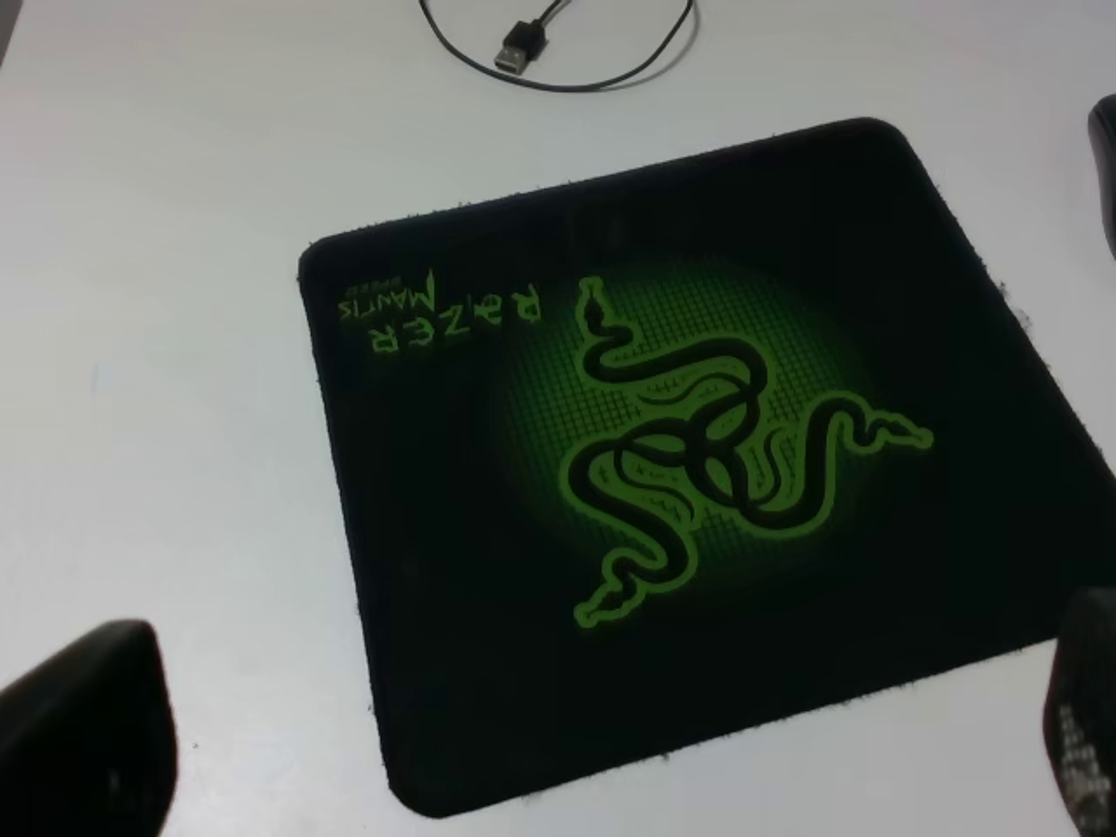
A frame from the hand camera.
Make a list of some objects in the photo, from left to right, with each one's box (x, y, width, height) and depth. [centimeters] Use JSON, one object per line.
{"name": "black green mouse pad", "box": [300, 120, 816, 696], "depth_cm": 39.9}
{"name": "black USB cable", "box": [418, 0, 278, 92], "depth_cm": 51.4}

